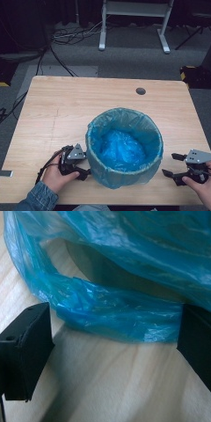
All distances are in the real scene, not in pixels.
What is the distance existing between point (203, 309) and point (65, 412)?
75 mm

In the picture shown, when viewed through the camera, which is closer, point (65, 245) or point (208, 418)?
point (208, 418)

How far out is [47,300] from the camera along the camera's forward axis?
9.6 cm

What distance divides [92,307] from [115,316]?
0.037 feet

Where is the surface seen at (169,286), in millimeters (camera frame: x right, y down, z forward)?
(24, -12, 79)

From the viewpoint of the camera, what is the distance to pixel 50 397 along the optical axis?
9.3 cm

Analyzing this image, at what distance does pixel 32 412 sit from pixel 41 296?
0.052m

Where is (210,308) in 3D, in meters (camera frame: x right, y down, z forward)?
(0.044, -0.004, 0.087)

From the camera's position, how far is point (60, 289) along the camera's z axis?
0.095m

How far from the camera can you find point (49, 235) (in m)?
0.088

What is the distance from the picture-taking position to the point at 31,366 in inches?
2.79

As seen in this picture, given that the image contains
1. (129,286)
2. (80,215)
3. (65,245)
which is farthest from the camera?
(65,245)

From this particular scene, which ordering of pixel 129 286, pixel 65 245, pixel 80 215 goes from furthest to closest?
pixel 65 245
pixel 129 286
pixel 80 215

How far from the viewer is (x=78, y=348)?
10.5 centimetres

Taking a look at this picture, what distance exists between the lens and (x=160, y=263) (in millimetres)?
69

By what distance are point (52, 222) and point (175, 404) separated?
0.320 feet

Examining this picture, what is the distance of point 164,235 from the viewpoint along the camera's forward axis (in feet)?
0.211

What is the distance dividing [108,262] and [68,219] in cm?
2.3

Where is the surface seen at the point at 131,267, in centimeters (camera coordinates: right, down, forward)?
(1.0, -1.8, 7.5)

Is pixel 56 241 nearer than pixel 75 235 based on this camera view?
No

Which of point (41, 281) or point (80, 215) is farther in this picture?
point (41, 281)

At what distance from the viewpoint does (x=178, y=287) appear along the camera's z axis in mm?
77

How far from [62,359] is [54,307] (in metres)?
0.027
